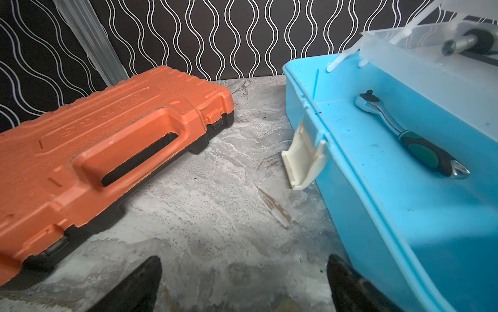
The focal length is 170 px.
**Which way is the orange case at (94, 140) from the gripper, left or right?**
left

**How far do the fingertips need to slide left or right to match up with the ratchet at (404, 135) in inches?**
right 7.6 inches

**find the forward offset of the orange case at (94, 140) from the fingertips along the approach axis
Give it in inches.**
4.1 inches

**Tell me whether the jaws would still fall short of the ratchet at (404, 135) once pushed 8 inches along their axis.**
no

